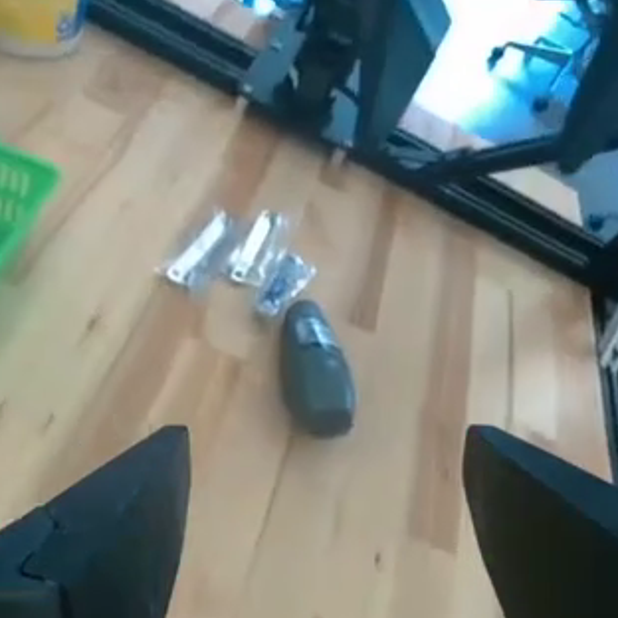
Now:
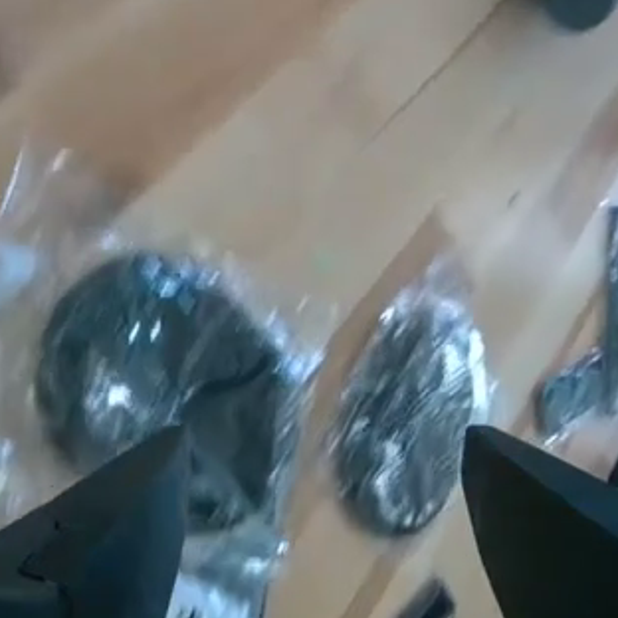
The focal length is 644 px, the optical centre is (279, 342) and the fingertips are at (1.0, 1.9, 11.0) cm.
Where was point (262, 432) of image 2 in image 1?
out of view
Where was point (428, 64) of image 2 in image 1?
[254, 528]
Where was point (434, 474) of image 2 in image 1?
out of view
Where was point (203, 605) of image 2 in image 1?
out of view
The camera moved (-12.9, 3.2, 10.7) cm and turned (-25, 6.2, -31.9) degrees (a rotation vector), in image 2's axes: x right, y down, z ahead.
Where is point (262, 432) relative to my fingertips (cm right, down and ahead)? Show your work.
Match in image 1: out of view, so can't triangulate
Depth by eye ≈ 21.7 cm
Right of the camera = (x - centre x) × depth / focal length = (262 - 279) × 21.7 / 644 = -0.6 cm
Down from the camera = (y - centre y) × depth / focal length = (432 - 342) × 21.7 / 644 = 3.0 cm
From the fingertips = (right, down, depth) - fingertips = (-0.6, 3.0, 21.7) - (1.0, 1.9, 11.0) = (-1.6, 1.1, 10.7) cm
Is that point where the fingertips would close? no
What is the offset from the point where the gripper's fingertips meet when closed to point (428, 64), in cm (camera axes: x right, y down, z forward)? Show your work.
Match in image 1: (254, 528)
Lens distortion: small
Without the rotation = (254, 528) rotated by (25, -6.2, 31.9) degrees = (170, 195)
Shift in x = 170 - 428 = -258 px
Pixels from centre = 170 - 279 = -109 px
Depth = (focal length × move right - pixels from centre × move ahead) / shift = (644 × (-12.9) - (-109) × 10.7) / (-258) = (-8307.6 - (-1166.3)) / (-258) = -7141.3 / (-258) = 27.7 cm
Right of the camera ≈ 6.5 cm
Down from the camera ≈ -12.1 cm
From the fingertips = (right, down, depth) - fingertips = (6.5, -12.1, 27.7) - (1.0, 1.9, 11.0) = (5.5, -14.0, 16.7) cm
Is that point where the fingertips would close? no
